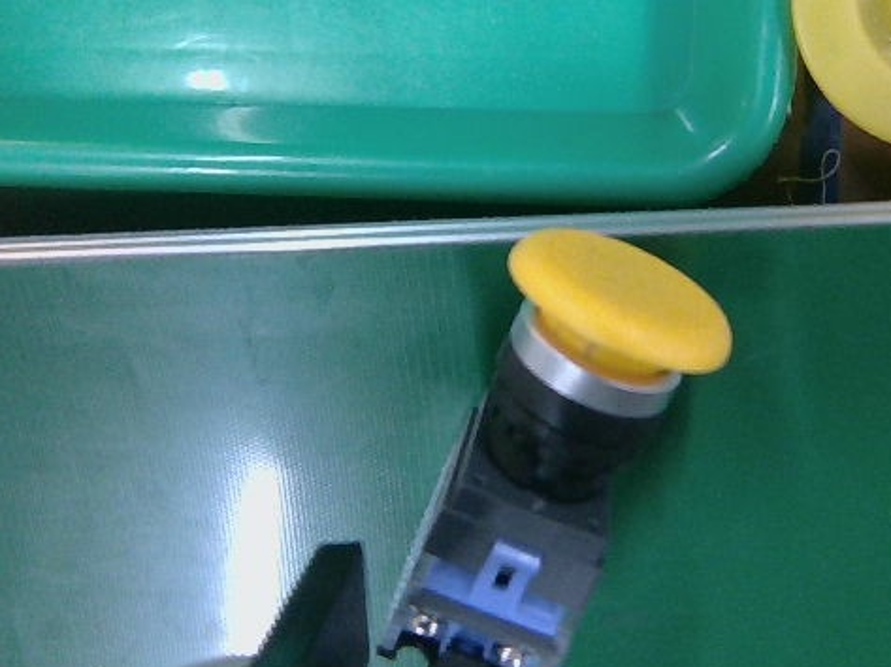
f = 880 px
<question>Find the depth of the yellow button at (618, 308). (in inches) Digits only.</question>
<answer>5.5</answer>
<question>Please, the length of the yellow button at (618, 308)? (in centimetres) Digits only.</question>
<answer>4.0</answer>
